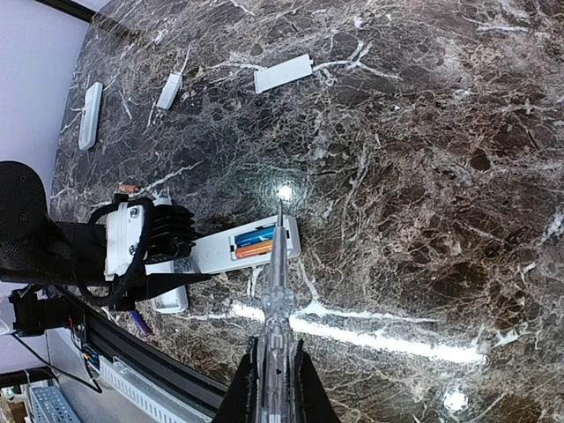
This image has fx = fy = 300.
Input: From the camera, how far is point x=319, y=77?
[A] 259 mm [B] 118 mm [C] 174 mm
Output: [A] 259 mm
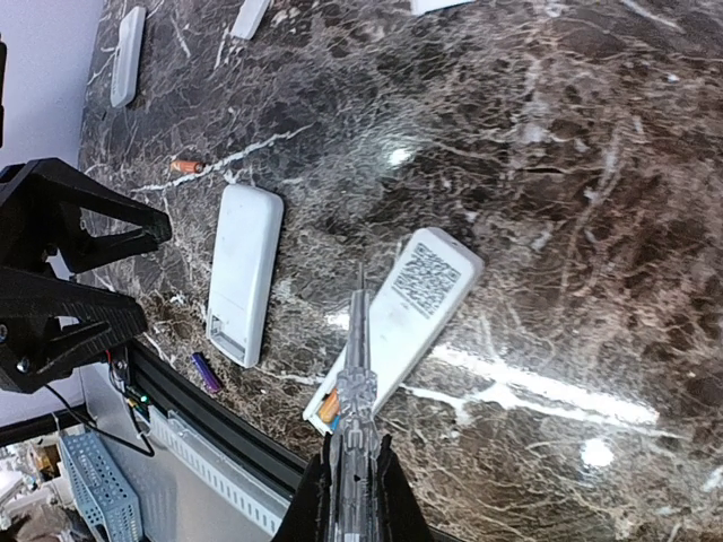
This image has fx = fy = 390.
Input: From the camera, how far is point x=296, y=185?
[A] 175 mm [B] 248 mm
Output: [B] 248 mm
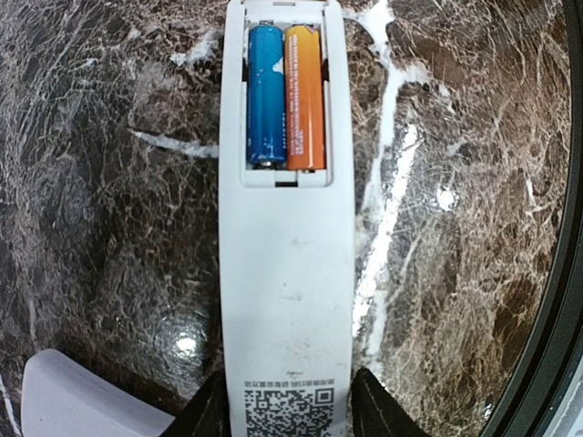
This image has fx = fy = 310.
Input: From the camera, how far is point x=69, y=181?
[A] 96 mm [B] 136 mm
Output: [A] 96 mm
